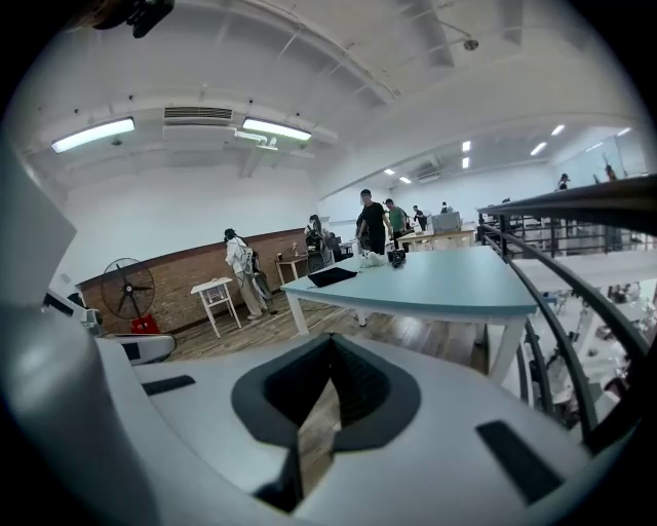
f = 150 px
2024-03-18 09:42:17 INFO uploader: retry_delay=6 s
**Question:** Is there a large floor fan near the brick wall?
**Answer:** Yes, there is.

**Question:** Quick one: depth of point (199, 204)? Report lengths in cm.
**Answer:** 243 cm or so.

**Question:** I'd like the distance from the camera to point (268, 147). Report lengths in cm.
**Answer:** 216 cm.

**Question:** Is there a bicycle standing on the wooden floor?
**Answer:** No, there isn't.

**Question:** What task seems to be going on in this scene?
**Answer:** The gripper is open and empty in front of a table while people stand around the room, so no specific task is clear yet.

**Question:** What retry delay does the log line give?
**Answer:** The log line gives a retry delay of 6 s.

